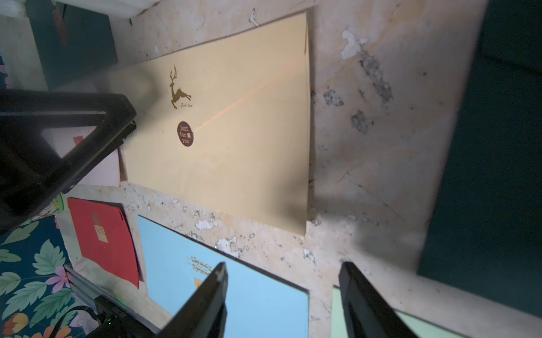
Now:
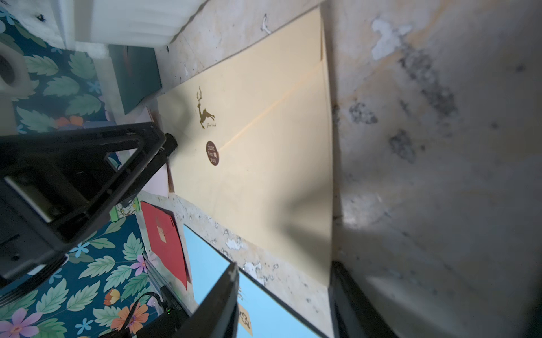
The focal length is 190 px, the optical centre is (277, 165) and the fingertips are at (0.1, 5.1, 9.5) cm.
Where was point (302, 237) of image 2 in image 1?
[282, 202]
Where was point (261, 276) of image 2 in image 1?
[235, 249]
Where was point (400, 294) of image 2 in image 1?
[355, 231]
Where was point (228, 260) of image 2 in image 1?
[199, 243]
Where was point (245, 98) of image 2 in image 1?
[229, 80]
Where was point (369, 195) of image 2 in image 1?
[335, 160]
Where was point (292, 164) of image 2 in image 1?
[274, 140]
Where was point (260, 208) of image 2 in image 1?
[239, 184]
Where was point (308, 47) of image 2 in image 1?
[294, 43]
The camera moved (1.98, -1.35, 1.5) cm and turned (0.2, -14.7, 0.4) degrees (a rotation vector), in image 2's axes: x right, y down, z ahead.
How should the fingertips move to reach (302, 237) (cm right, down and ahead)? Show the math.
Same point in image 1: (282, 202)
Lens distortion: small
Corrected for the turn = (282, 202) rotated by (-0.2, 14.7, -0.4) degrees = (333, 204)
Parallax in y = 204 − 237 = -33 px
Pixels from centre = 204 − 165 = 39 px
Depth = (focal length × move down − pixels from centre × move ahead) / parallax = (190 × (-1.35) − 39 × 1.5) / (-33) = (-256.5 − 58.5) / (-33) = -315 / (-33) = 9.5 cm
Right of the camera ≈ 1.3 cm
Down from the camera ≈ 3.4 cm
Offset = (right, down, depth) − fingertips = (1.3, 3.4, 9.5) − (0.1, 5.1, 9.5) = (1.2, -1.7, 0.0) cm
Between the fingers? maybe
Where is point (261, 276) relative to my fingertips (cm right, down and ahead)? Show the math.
Same point in image 1: (235, 249)
Lens distortion: small
Corrected for the turn = (235, 249) rotated by (-0.2, 14.7, -0.4) degrees = (285, 248)
Parallax in y = 248 − 276 = -28 px
Pixels from centre = 248 − 165 = 83 px
Depth = (focal length × move down − pixels from centre × move ahead) / parallax = (190 × (-1.35) − 83 × 1.5) / (-28) = (-256.5 − 124.5) / (-28) = -381 / (-28) = 13.6 cm
Right of the camera ≈ -1.2 cm
Down from the camera ≈ 7.5 cm
Offset = (right, down, depth) − fingertips = (-1.2, 7.5, 13.6) − (0.1, 5.1, 9.5) = (-1.3, 2.4, 4.1) cm
Between the fingers? no
